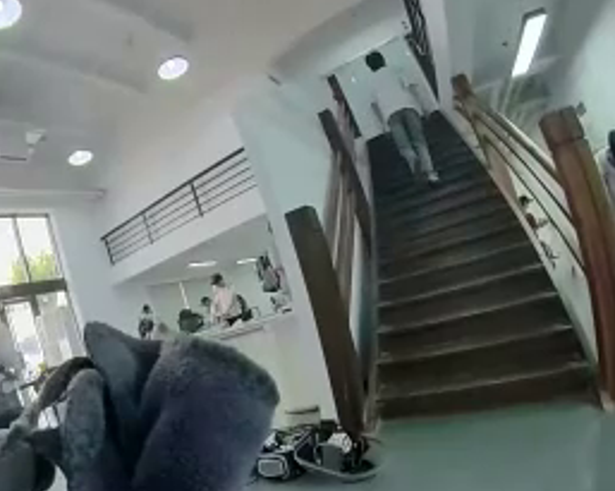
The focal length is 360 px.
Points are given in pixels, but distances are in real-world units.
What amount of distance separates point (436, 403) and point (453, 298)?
836 mm

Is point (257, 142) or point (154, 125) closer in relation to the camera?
point (257, 142)

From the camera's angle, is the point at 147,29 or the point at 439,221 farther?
the point at 147,29

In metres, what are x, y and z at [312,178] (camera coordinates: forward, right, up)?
(3.055, 0.047, 0.530)

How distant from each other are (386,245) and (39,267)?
744.9 centimetres

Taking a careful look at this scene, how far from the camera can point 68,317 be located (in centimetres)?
674.7

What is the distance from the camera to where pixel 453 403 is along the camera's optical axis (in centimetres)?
197.4

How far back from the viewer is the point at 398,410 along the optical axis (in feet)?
6.793

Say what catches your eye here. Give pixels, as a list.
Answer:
- crumpled dark grey cloth (142, 451)

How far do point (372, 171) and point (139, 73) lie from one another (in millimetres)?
4594

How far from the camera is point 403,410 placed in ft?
6.770

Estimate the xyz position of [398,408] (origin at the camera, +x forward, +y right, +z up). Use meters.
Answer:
(2.073, 0.573, -0.902)

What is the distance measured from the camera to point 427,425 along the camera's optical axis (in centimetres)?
189.3

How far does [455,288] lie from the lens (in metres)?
2.689

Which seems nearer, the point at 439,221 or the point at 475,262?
the point at 475,262

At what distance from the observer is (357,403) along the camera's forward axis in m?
2.011

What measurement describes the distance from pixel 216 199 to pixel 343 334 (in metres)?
5.670

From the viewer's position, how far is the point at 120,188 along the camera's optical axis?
8.073m
